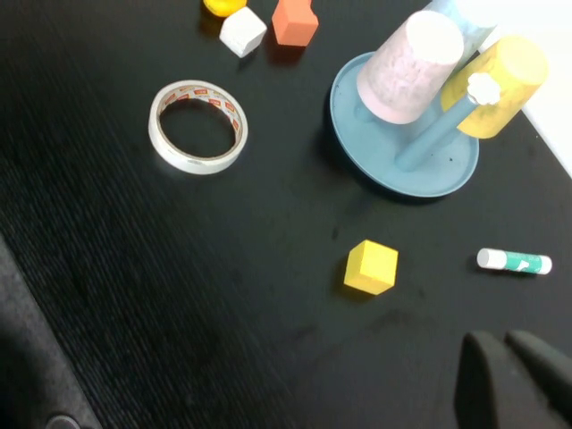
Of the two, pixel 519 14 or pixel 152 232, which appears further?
pixel 519 14

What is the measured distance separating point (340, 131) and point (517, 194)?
216mm

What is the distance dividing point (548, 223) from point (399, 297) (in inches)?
8.67

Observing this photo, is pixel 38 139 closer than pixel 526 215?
Yes

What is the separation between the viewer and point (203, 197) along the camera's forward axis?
0.48 m

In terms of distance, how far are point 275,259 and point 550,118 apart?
397 mm

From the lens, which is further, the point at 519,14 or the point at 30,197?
the point at 519,14

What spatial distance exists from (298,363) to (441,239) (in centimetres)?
20.3

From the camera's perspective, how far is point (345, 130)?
1.830ft

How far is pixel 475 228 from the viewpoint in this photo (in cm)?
56.9

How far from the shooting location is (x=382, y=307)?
0.50 m

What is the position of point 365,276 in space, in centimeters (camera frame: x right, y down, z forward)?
(7.5, 4.9, 47.1)

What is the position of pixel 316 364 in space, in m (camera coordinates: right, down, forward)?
(0.032, 0.121, 0.458)

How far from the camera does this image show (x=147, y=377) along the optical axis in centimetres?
41.0

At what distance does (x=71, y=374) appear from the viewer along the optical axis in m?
0.39

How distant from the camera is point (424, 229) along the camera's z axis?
1.797 feet

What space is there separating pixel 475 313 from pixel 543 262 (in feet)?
0.32

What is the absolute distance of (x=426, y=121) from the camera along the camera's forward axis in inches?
23.47

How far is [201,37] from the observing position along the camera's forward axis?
54.6 cm

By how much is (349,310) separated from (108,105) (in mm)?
284

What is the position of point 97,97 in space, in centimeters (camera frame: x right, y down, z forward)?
(-16.1, -11.0, 48.5)
